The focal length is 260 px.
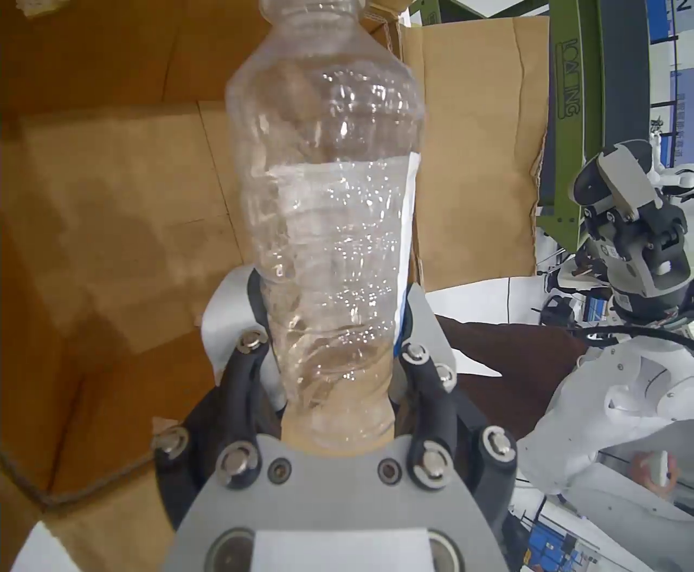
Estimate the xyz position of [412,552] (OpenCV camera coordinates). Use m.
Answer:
(0.015, 0.051, 0.047)

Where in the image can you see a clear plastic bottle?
[325, 190]

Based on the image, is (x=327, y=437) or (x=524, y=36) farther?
(x=524, y=36)

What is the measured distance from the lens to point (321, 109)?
0.212 ft

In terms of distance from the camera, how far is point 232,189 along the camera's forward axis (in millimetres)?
281

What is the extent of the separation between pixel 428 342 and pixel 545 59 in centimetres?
27.0

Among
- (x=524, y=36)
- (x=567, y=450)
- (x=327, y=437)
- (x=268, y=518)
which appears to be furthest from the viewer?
(x=567, y=450)

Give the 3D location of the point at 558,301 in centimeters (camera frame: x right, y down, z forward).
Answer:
(256.4, 13.6, 290.2)

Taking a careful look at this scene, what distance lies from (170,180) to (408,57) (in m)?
0.237

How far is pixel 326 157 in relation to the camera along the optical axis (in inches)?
2.75

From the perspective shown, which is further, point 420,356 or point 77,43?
point 77,43

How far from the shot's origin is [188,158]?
25.1 cm

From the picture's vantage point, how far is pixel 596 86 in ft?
1.692

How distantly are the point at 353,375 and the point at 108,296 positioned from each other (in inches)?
9.91

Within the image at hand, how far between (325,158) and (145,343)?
277 millimetres

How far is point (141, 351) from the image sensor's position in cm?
25.0

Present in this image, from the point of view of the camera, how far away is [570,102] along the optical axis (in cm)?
52.1

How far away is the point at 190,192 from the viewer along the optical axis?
257 millimetres
